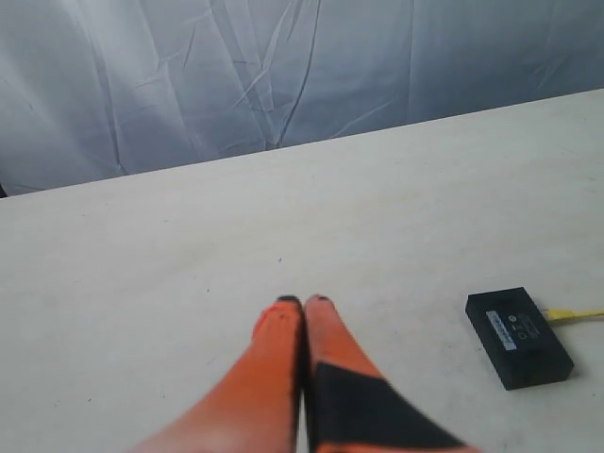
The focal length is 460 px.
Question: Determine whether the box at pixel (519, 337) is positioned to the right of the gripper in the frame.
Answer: Yes.

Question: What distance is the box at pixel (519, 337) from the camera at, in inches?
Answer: ~15.5 in.

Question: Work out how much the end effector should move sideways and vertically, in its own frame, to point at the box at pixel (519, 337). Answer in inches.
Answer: 7.2 in to the right, 6.7 in down.

